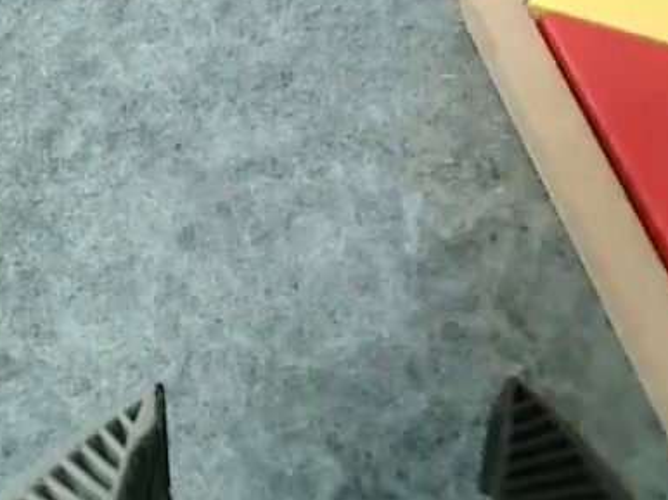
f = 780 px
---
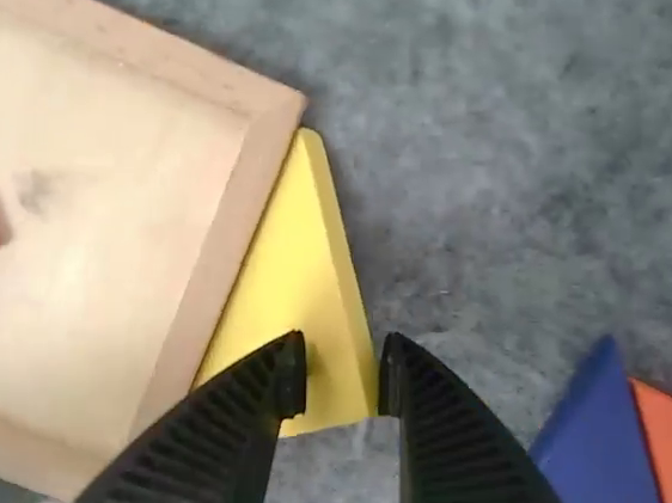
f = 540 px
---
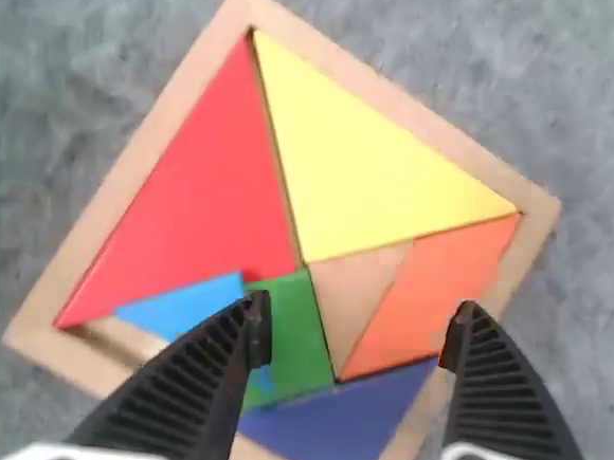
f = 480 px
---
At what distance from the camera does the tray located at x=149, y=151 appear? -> 13.8 centimetres.
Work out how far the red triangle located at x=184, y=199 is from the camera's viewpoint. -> 13.8 centimetres.
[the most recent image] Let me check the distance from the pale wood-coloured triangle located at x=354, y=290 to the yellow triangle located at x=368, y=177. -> 3.4 centimetres.
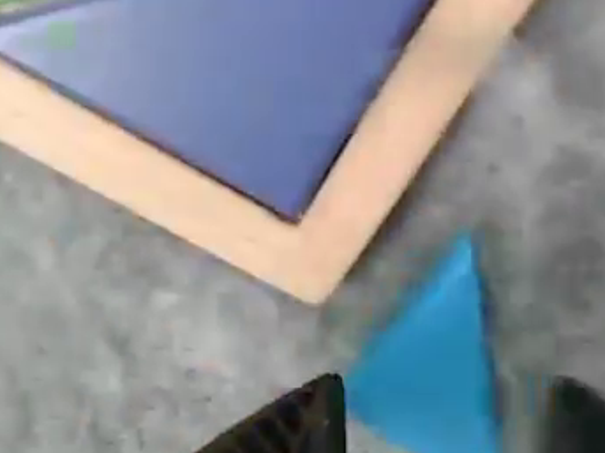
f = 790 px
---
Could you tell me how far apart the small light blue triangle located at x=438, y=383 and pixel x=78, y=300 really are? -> 6.0 centimetres.
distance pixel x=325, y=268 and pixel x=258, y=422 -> 2.4 centimetres.
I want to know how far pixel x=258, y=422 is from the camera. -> 11.2 centimetres.
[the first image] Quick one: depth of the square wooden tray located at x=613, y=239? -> 15.1 centimetres.
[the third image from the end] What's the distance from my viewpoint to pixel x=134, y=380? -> 15.0 centimetres.
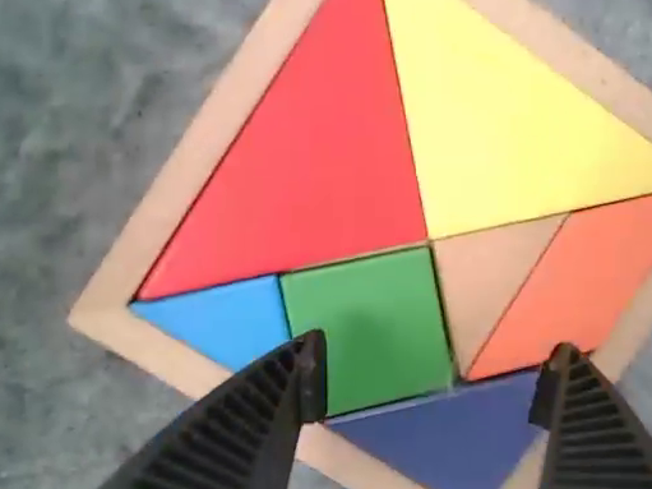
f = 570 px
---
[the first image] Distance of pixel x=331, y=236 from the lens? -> 15.9 centimetres.
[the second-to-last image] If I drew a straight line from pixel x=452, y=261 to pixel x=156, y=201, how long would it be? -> 4.4 centimetres.
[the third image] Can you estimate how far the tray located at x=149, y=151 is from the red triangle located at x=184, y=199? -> 1.7 centimetres.
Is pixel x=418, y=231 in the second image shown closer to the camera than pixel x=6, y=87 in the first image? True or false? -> True.
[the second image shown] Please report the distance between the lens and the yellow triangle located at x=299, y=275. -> 13.4 centimetres.
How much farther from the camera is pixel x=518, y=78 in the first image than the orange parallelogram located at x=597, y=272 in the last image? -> 2.5 centimetres.
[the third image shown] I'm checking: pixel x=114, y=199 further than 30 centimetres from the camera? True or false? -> False.
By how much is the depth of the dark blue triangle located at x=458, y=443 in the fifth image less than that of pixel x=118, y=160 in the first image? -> 2.9 centimetres.
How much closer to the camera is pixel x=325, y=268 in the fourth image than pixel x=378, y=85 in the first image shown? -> 5.3 centimetres.
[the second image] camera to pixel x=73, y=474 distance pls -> 15.0 centimetres.
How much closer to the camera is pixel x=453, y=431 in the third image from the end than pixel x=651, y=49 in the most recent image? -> 6.1 centimetres.
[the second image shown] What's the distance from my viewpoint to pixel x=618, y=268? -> 13.9 centimetres.
